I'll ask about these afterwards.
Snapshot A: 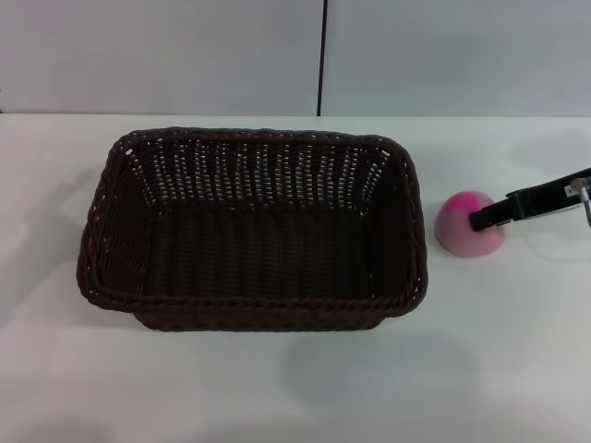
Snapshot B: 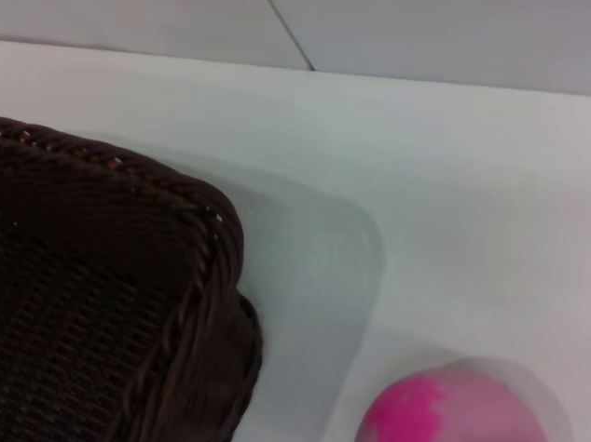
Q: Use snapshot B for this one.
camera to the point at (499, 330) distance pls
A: Approx. 0.240 m.
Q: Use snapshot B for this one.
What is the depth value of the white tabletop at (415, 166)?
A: Approx. 0.285 m.
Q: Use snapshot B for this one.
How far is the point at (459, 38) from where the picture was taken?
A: Approx. 0.248 m.
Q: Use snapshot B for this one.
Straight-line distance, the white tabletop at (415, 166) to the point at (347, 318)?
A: Approx. 0.084 m.
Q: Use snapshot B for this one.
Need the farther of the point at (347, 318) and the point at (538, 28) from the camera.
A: The point at (347, 318).
